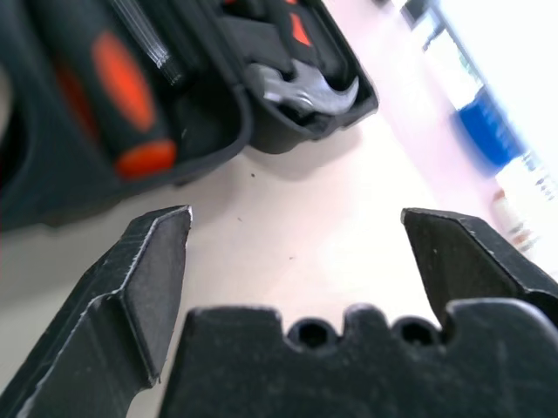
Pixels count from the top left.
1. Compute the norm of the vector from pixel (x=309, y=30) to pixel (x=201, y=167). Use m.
Somewhere around 0.17 m.
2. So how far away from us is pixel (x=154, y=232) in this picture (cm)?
Estimated at 7 cm.
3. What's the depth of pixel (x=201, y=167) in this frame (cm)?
12 cm or so.
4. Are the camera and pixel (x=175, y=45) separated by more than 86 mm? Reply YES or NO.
YES.
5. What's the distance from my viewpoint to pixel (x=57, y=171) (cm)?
Pixel (x=57, y=171) sits about 9 cm away.
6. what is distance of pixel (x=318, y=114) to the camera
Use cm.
Estimated at 20 cm.
